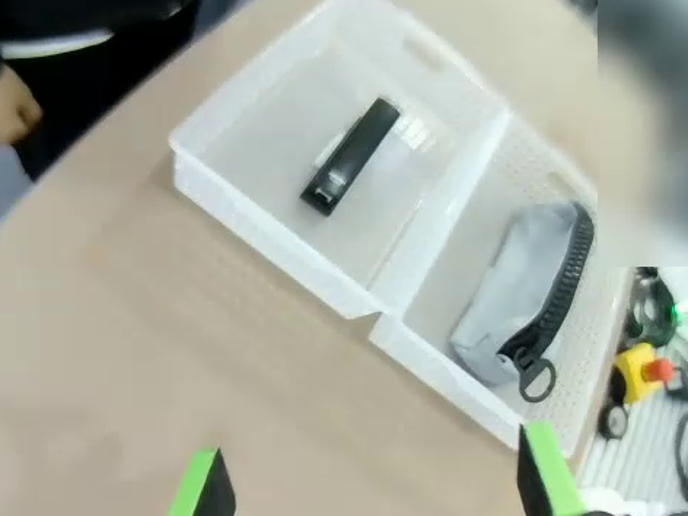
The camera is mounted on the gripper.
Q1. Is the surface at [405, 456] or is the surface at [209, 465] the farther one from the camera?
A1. The surface at [405, 456].

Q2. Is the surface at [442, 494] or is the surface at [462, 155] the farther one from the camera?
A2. The surface at [462, 155].

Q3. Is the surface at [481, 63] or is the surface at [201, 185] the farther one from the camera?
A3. The surface at [481, 63].

